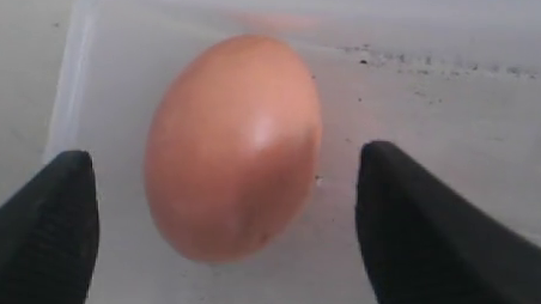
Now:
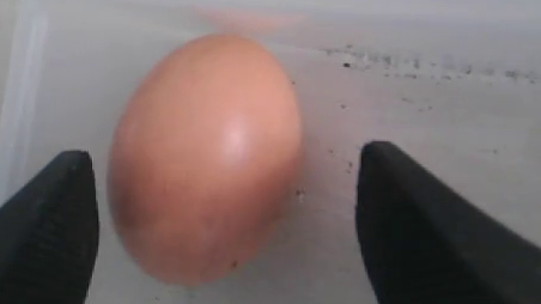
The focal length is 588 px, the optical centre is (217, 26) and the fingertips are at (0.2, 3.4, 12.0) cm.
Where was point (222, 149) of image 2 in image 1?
[248, 139]
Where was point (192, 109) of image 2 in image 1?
[221, 102]
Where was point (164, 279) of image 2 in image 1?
[192, 257]
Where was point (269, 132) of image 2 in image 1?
[291, 123]
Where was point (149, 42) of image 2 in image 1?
[186, 41]
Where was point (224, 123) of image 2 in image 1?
[250, 115]
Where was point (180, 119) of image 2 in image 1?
[210, 111]
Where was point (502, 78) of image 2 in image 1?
[505, 74]
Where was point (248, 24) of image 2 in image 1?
[270, 25]
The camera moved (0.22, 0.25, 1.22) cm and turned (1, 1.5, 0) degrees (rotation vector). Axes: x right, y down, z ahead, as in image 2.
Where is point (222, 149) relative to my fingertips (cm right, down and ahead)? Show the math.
Match in image 1: (248, 139)
Lens distortion: small, but the parallax is too slight for a reliable depth
Estimated depth ≈ 11.2 cm
Right of the camera = (x - centre x) × depth / focal length = (222 - 217) × 11.2 / 588 = 0.1 cm
Down from the camera = (y - centre y) × depth / focal length = (149 - 26) × 11.2 / 588 = 2.3 cm
Offset = (right, down, depth) - fingertips = (0.1, 2.3, 11.2) - (0.2, 3.4, 12.0) = (-0.1, -1.1, -0.8) cm
Between the fingers? maybe
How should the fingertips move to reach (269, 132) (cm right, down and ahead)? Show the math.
Match in image 1: (291, 123)
Lens distortion: small
Without the rotation = (291, 123) rotated by (-1, -1.5, 0) degrees = (276, 133)
Parallax in x = 276 - 269 = 7 px, too small to triangulate
Estimated depth ≈ 11.4 cm
Right of the camera = (x - centre x) × depth / focal length = (269 - 217) × 11.4 / 588 = 1.0 cm
Down from the camera = (y - centre y) × depth / focal length = (132 - 26) × 11.4 / 588 = 2.1 cm
Offset = (right, down, depth) - fingertips = (1.0, 2.1, 11.4) - (0.2, 3.4, 12.0) = (0.8, -1.3, -0.6) cm
Between the fingers? maybe
